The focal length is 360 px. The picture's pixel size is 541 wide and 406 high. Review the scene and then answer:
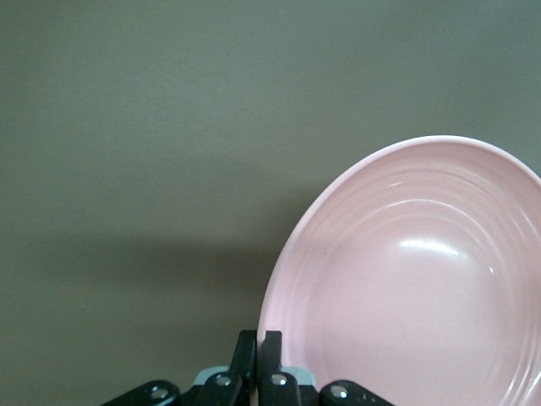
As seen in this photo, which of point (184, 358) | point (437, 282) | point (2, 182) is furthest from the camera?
point (184, 358)

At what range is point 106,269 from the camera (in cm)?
26.1

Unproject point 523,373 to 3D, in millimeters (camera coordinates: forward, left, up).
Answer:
(205, -150, -101)

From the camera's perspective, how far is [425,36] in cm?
29.3

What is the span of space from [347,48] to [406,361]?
0.225 metres

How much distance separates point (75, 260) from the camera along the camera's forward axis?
0.257m

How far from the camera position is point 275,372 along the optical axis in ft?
0.394

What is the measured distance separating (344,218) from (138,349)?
0.190m

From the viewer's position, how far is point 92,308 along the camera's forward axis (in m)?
0.261

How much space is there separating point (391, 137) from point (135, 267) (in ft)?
0.728

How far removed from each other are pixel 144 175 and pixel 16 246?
3.83 inches

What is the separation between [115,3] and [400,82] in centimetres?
21.6

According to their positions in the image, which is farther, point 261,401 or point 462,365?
point 462,365

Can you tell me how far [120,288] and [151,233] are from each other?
0.150 ft

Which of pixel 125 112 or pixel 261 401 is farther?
pixel 125 112

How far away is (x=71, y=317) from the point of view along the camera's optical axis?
0.259 m

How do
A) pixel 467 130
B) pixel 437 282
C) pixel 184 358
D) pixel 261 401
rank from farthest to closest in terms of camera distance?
pixel 467 130, pixel 184 358, pixel 437 282, pixel 261 401

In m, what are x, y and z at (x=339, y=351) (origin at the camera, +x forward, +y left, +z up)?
(0.183, -0.036, -0.076)

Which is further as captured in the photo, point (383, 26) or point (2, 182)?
point (383, 26)

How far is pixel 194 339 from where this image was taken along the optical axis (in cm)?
27.5

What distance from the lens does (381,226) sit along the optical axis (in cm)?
19.1

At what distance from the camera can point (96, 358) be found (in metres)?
0.263

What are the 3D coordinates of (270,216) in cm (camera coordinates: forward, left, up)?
(28.0, 0.0, -1.0)
